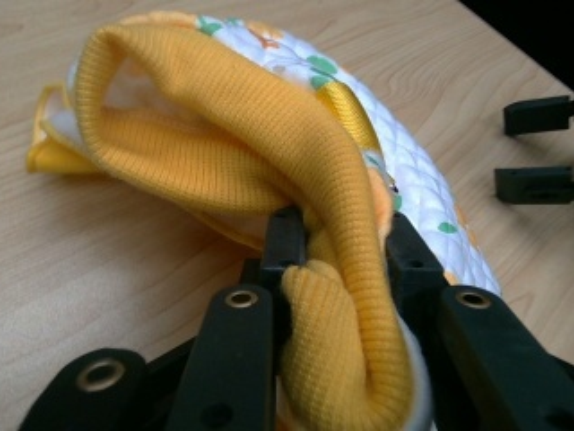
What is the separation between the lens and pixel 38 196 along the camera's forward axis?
168 mm

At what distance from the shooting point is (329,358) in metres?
0.07

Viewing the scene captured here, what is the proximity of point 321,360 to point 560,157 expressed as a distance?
0.993 ft

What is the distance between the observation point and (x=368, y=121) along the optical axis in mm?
124

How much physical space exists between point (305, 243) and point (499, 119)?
262 mm

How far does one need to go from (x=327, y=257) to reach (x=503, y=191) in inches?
7.46

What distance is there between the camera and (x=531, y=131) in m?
0.27

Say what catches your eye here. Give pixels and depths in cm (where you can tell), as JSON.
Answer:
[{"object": "garment", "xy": [221, 133]}, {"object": "yellow ribbed hem", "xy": [338, 297], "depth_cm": 7.6}]

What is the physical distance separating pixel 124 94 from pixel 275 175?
0.05 metres

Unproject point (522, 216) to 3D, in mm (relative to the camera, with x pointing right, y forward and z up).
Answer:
(148, 240, -1)

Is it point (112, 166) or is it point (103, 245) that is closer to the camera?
point (112, 166)

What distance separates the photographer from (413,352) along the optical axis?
0.07 m

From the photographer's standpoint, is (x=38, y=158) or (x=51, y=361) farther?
(x=38, y=158)

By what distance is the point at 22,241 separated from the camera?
0.513 ft

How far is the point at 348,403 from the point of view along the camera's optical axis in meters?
0.07

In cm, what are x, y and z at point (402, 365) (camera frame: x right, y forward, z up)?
(2.1, 7.0, -2.7)

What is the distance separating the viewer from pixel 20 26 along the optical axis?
0.22 metres

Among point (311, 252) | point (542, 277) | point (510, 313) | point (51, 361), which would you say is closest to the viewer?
point (510, 313)
